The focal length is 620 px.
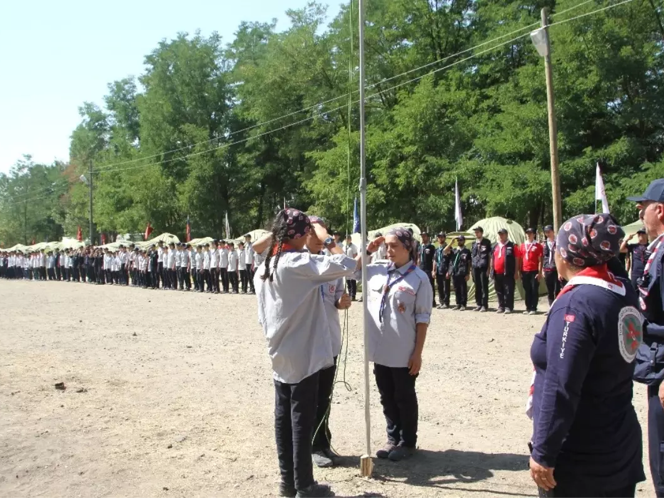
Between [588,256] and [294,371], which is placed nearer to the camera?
[588,256]

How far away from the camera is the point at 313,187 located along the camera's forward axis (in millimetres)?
33772

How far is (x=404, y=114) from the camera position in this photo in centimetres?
2938

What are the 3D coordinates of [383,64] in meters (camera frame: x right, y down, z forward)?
(2.75, -9.83, 32.97)

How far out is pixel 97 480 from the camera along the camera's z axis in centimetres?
470

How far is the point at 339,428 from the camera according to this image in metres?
5.82

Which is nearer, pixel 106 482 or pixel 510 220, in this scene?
pixel 106 482

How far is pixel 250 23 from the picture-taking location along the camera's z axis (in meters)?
49.2

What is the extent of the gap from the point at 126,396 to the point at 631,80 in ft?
75.5

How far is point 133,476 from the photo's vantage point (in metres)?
4.78

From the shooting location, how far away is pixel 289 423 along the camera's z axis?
4243mm

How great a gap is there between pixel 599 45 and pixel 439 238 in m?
11.3

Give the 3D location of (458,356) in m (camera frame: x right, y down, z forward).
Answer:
(1.90, 1.61, 9.32)

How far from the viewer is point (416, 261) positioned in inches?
205

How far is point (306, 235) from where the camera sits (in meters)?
4.14

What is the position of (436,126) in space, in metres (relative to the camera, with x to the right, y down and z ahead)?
(4.83, -5.68, 28.79)

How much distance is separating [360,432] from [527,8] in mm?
26815

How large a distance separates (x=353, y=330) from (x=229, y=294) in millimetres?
11229

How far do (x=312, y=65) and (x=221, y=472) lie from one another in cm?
3345

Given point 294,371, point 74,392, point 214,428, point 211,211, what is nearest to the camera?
point 294,371

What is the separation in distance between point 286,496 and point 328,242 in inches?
71.0

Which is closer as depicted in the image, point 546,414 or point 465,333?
point 546,414

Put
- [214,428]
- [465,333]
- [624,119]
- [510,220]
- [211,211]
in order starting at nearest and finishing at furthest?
[214,428]
[465,333]
[510,220]
[624,119]
[211,211]
